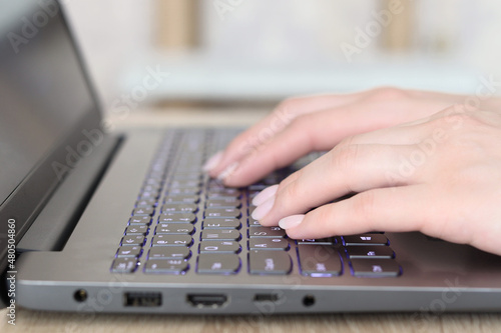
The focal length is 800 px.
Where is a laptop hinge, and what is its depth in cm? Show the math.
Position in the image: (69, 201)
Opposite edges: (32, 250), (116, 136)
Size in the image = √((116 − 32)² + (250 − 136)²) = 142 px
Physical size ≈ 6.3 cm
Distance from the camera = focal length × physical size / size in the image = 800 × 6.3 / 142 = 35.5 cm
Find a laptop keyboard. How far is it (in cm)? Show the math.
Position in the image: (227, 225)
Opposite edges: (131, 203), (400, 269)
Size in the image = √((400 − 131)² + (269 − 203)²) = 277 px
Physical size ≈ 11.1 cm
Distance from the camera = focal length × physical size / size in the image = 800 × 11.1 / 277 = 32.1 cm
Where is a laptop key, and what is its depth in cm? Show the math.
Position in the image: (375, 268)
Opposite edges: (350, 265), (400, 269)
Size in the image = √((400 − 350)² + (269 − 265)²) = 50 px
Physical size ≈ 1.9 cm
Distance from the camera = focal length × physical size / size in the image = 800 × 1.9 / 50 = 30.4 cm
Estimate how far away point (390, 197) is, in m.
0.308
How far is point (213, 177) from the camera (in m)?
0.399
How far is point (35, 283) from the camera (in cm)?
28.6
